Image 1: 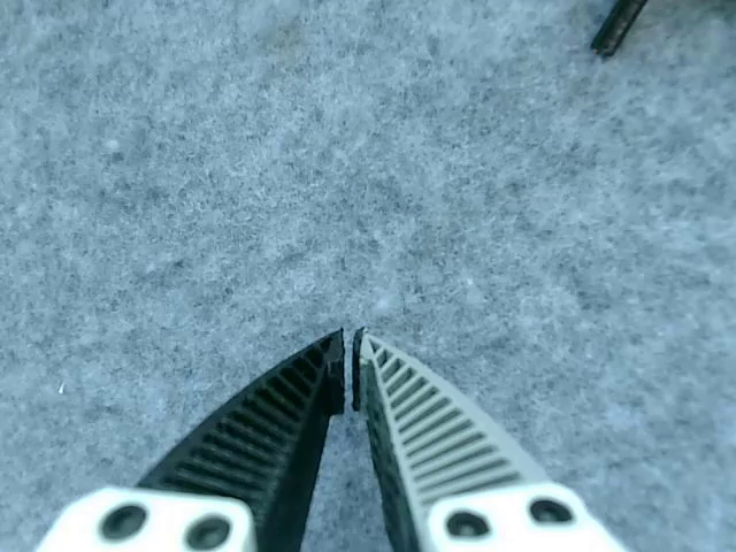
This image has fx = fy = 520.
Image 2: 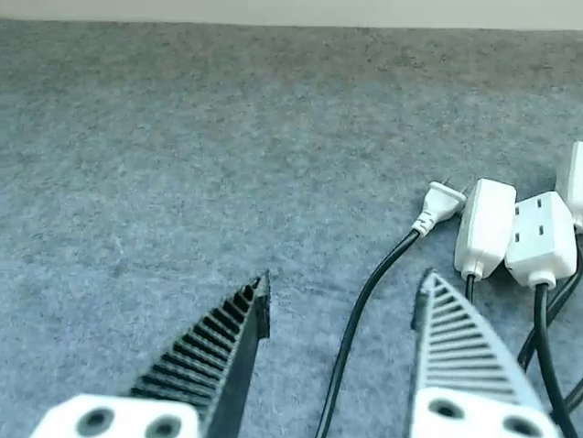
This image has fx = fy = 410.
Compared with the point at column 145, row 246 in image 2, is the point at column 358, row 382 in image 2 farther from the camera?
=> No.
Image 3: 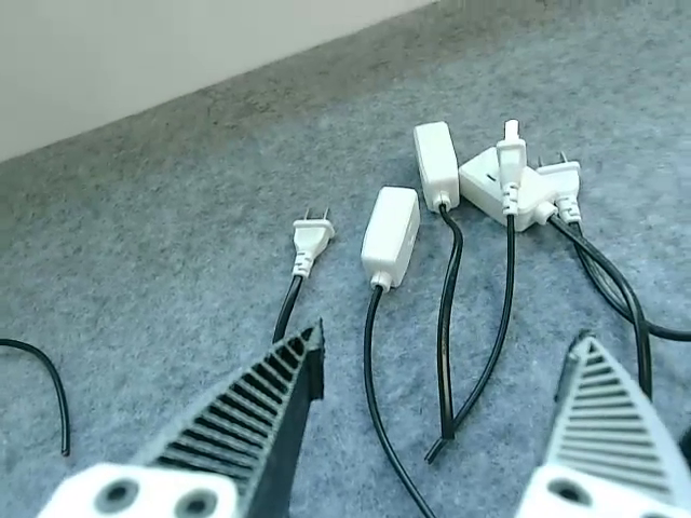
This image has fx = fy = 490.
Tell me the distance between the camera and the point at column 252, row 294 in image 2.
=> Approximately 4.7 inches.
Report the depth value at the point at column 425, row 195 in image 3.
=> Approximately 11.0 inches.
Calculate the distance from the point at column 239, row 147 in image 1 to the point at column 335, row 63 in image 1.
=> Approximately 1.2 inches.
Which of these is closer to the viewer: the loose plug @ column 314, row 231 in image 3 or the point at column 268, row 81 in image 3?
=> The loose plug @ column 314, row 231 in image 3.
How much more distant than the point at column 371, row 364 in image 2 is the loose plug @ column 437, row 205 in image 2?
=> Approximately 1.8 inches.
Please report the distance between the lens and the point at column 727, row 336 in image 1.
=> Approximately 4.1 inches.
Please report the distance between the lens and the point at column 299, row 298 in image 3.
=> Approximately 10.5 inches.
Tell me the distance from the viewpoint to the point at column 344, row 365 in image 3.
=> Approximately 9.3 inches.
